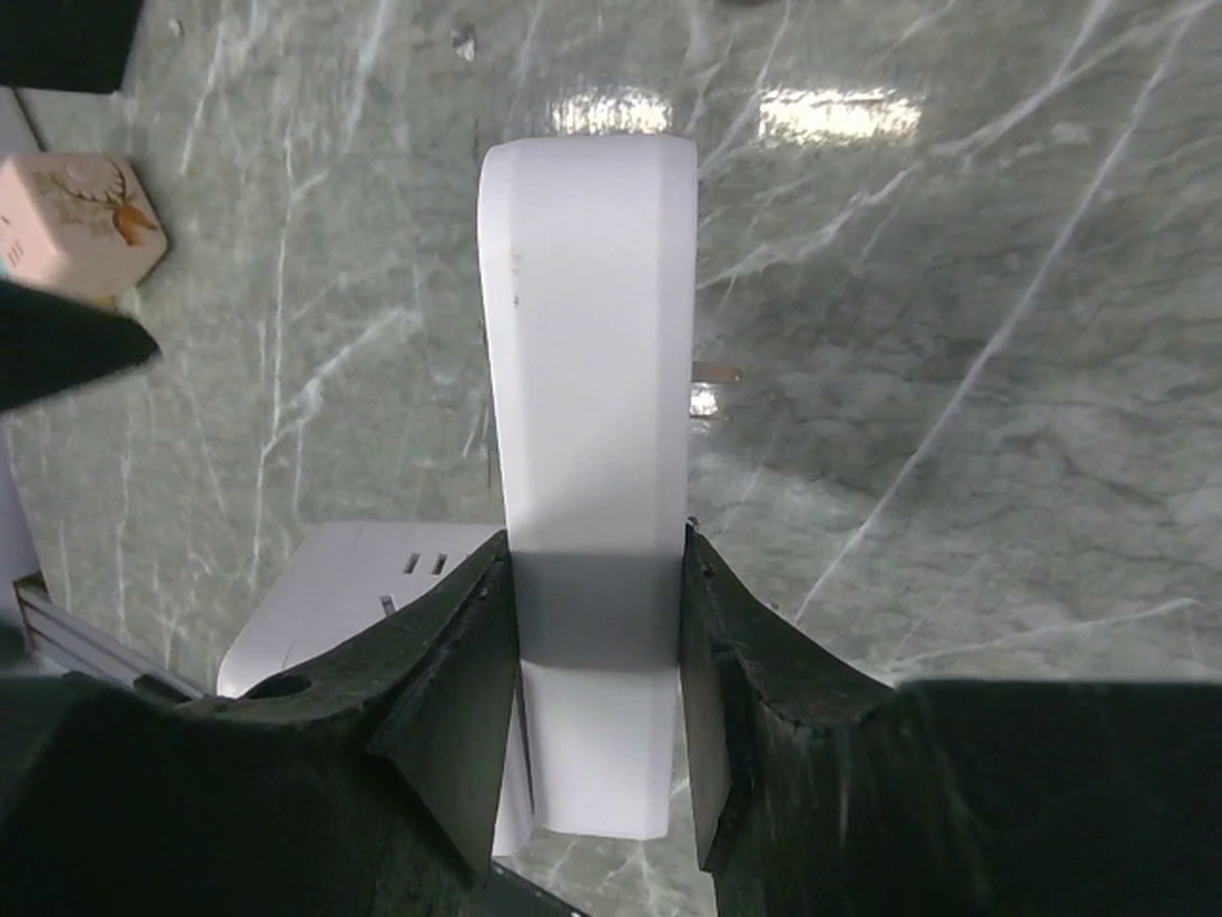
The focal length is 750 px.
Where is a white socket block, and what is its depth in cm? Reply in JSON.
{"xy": [587, 218], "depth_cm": 9.9}
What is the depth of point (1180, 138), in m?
0.182
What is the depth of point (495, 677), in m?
0.117
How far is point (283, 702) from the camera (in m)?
0.066
